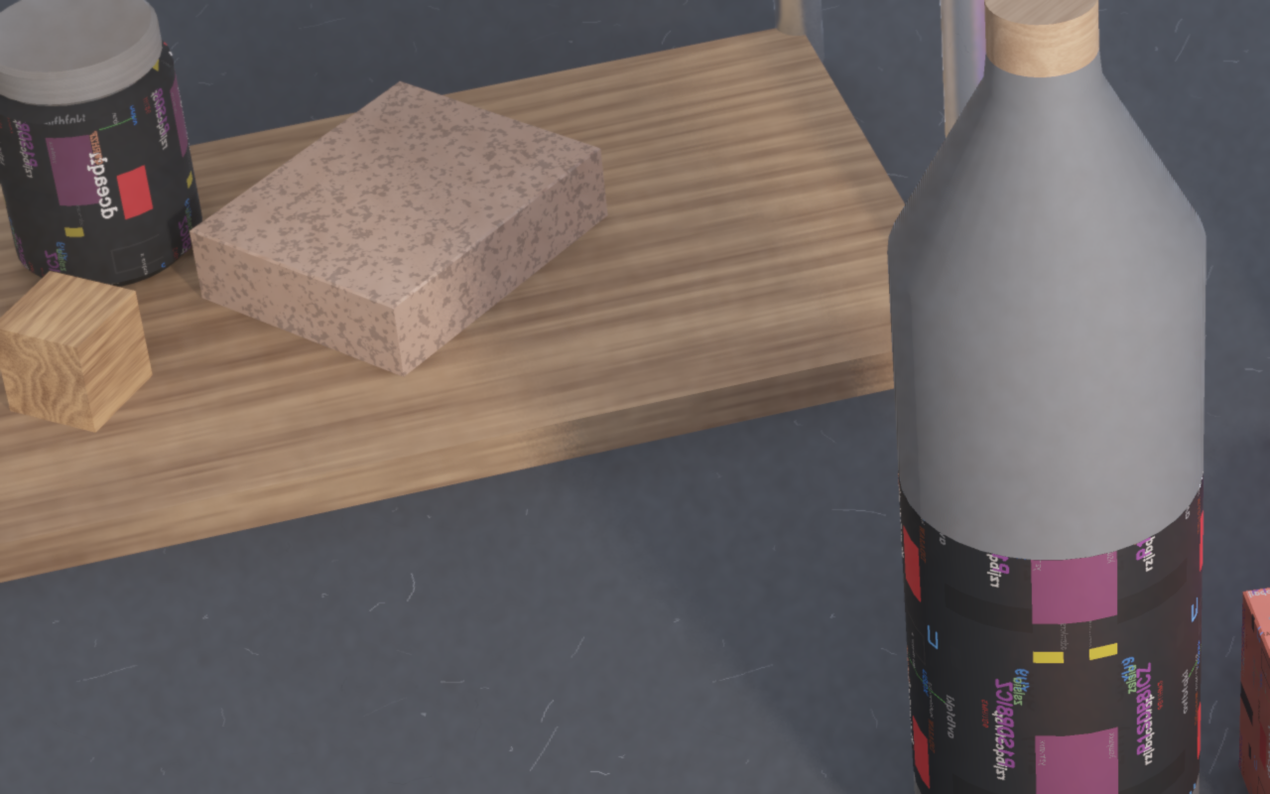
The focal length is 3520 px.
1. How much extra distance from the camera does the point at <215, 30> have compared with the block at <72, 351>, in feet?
1.0
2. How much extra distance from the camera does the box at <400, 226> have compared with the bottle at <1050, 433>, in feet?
1.3
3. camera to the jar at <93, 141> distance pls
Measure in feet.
4.4
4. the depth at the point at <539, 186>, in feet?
4.5
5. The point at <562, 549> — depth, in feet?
4.1
